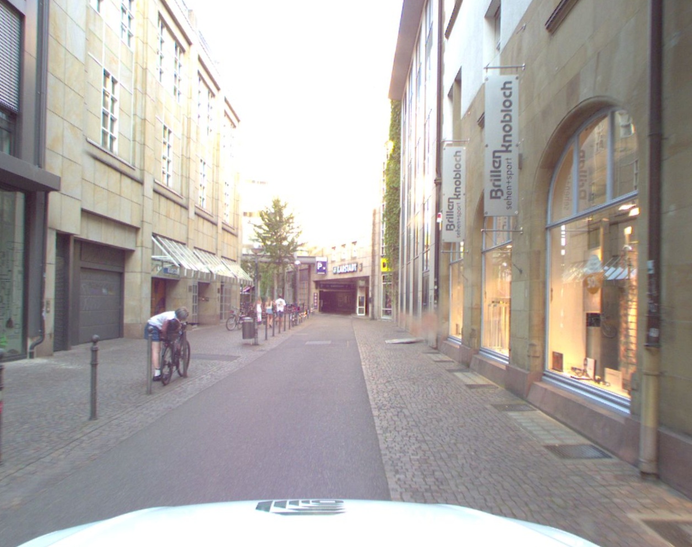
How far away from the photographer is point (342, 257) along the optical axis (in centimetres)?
4627

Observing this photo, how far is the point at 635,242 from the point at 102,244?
15.5 m

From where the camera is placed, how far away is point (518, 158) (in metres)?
8.75

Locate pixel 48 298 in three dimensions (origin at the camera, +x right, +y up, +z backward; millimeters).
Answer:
(-7330, -613, -12428)

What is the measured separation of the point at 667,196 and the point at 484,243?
7295 millimetres

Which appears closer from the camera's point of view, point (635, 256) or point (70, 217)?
point (635, 256)

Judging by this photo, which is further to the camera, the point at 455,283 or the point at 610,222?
the point at 455,283

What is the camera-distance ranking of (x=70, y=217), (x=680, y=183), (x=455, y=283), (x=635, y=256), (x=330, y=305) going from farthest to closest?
(x=330, y=305) > (x=455, y=283) > (x=70, y=217) > (x=635, y=256) > (x=680, y=183)

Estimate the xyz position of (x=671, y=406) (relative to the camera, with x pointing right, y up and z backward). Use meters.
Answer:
(2.54, -1.05, -4.51)

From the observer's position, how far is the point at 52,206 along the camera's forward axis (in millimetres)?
12639

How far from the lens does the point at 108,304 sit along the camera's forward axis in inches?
683

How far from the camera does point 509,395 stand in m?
8.29

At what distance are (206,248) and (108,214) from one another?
435 inches

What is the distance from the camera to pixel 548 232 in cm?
808

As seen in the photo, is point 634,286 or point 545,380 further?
point 545,380

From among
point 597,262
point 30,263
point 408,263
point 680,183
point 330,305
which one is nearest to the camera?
point 680,183

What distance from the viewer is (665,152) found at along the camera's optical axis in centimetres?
476

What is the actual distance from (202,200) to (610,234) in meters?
22.7

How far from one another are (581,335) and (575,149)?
2629 mm

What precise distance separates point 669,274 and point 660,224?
17.0 inches

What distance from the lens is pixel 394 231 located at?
30333 mm

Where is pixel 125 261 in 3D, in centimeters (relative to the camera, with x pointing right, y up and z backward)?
(-791, 40, -1836)

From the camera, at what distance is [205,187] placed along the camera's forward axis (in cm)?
2743
